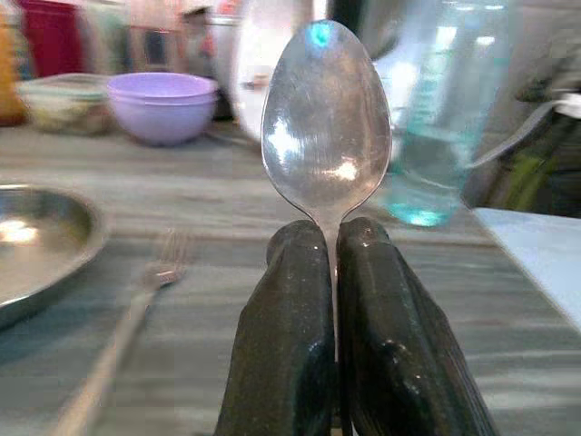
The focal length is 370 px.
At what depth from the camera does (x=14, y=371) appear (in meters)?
0.171

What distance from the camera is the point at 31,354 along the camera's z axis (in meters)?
0.179

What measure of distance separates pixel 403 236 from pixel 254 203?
143mm

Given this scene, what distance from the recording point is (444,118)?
313mm

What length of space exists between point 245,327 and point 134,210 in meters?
0.289

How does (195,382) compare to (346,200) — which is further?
(195,382)

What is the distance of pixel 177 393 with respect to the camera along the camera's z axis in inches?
6.67

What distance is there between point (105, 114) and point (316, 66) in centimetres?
46.0

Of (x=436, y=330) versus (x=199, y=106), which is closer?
(x=436, y=330)

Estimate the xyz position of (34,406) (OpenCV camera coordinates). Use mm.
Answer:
(-110, 82, 157)

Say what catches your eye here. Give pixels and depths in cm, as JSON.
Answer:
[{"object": "steel spoon", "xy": [328, 117], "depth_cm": 11.7}, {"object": "fork", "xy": [117, 335], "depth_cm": 19.4}]

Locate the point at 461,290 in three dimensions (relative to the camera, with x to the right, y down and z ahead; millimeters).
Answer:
(125, 56, 269)

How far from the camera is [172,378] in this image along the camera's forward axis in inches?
6.95

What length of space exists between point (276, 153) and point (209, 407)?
4.74 inches

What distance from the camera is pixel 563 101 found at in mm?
535

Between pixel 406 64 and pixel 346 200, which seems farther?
pixel 406 64

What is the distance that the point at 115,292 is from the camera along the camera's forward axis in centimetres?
22.3

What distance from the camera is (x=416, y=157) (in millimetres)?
338
